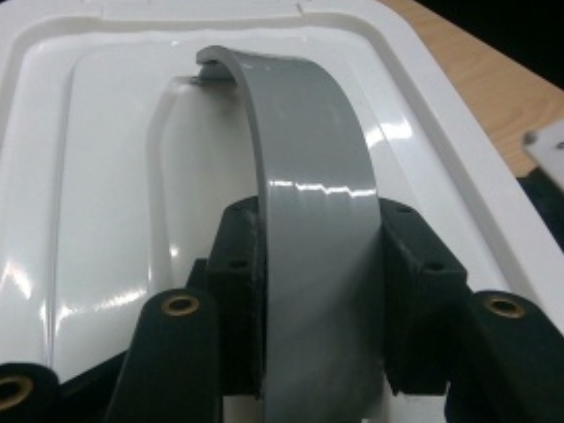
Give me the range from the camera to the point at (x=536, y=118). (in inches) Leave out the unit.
19.5
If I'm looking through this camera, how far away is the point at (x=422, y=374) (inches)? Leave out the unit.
3.2
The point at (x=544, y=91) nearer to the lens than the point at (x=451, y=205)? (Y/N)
N
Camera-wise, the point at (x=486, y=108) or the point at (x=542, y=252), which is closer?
point at (x=542, y=252)
